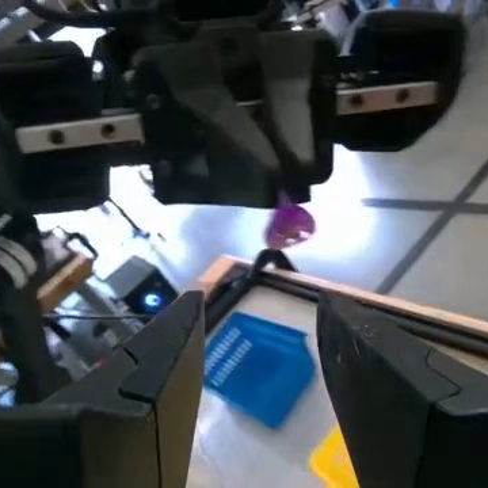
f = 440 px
(1) how far sideways is the yellow basket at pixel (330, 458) from the tool tip
I need it in centimeters. Round it. Just the number. Count right as positive.
Solution: 8
(2) what is distance of the yellow basket to the camera
I need it in centimeters. Round it. Just the number.
Solution: 37
(3) Self-check: in my camera frame, up or down to aim at the yellow basket?
Solution: down
